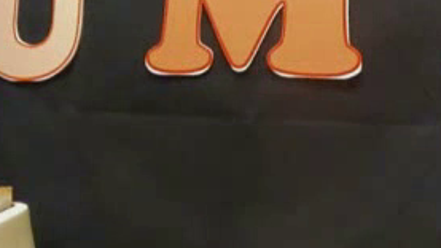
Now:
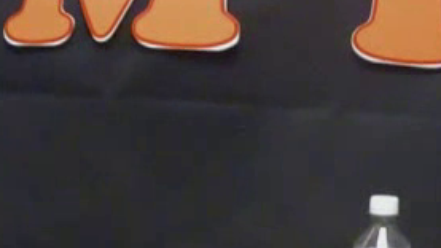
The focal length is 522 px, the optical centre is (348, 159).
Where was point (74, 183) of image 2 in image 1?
[222, 191]
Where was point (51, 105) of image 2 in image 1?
[197, 126]
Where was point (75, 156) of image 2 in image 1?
[222, 169]
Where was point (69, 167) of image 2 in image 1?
[217, 178]
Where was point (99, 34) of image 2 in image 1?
[237, 64]
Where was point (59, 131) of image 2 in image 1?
[206, 148]
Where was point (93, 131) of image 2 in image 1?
[237, 147]
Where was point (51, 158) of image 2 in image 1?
[200, 170]
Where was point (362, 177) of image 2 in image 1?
out of view
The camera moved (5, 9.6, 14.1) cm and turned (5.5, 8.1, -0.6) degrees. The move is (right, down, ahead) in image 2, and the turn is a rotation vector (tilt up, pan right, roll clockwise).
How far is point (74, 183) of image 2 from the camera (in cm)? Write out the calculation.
Match in image 1: (222, 191)
Lens distortion: too large to triangulate
Estimated depth: about 62.9 cm
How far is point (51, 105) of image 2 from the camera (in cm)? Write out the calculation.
Match in image 1: (197, 126)
Lens distortion: too large to triangulate
Estimated depth: about 62.4 cm
